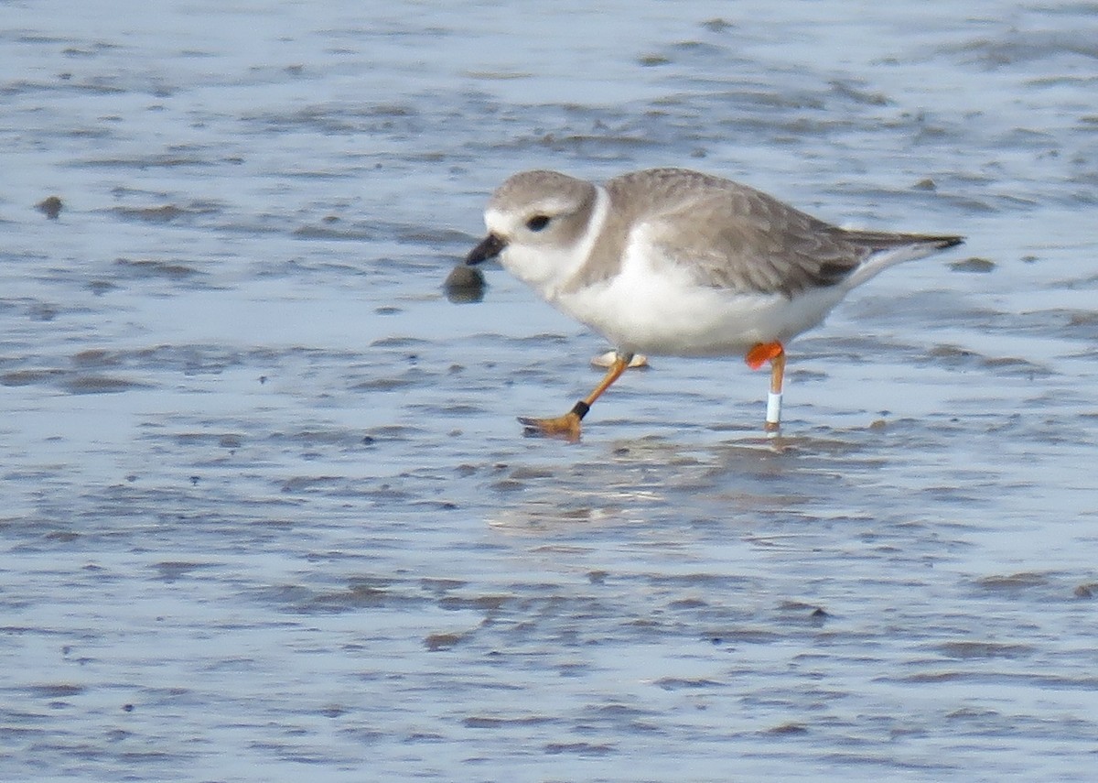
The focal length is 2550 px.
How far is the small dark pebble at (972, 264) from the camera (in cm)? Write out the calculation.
Endpoints: (948, 264), (995, 266)
Real size ≈ 19.1 cm
Apparent size = √((995 − 948)² + (266 − 264)²) = 47 px
Distance from the camera = focal length × real size ÷ apparent size = 2550 × 19.1 ÷ 47 = 1036.3 cm
